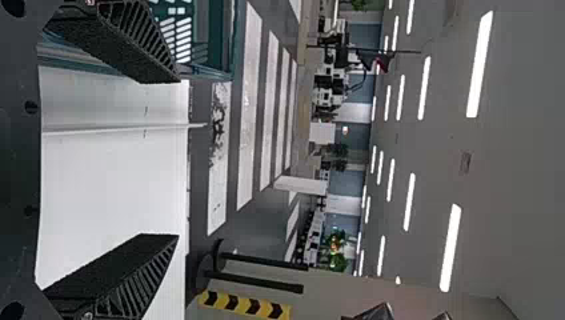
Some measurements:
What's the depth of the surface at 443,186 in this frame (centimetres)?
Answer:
around 443.0 centimetres
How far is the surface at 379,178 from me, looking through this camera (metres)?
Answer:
around 10.505 metres
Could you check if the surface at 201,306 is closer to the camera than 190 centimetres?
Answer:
no
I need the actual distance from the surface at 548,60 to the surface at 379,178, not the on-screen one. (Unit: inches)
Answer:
around 329.0 inches
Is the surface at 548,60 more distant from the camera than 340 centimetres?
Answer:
no
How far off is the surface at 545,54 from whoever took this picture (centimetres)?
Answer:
around 242.3 centimetres
